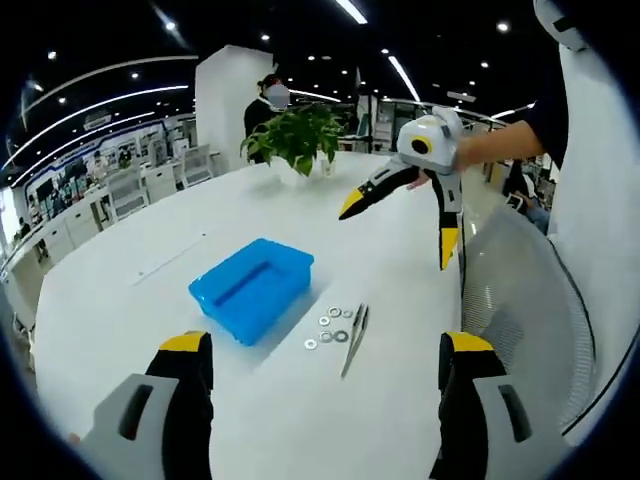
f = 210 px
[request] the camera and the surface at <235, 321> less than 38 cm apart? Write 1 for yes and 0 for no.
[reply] 1
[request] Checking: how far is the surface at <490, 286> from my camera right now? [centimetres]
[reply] Approximately 29.7 cm
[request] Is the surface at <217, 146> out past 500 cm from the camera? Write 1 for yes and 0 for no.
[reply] 0
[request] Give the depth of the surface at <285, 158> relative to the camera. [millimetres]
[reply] Approximately 695 mm
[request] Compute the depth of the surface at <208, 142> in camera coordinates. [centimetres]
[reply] Approximately 277.6 cm
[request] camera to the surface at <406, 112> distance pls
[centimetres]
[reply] Approximately 451.6 cm
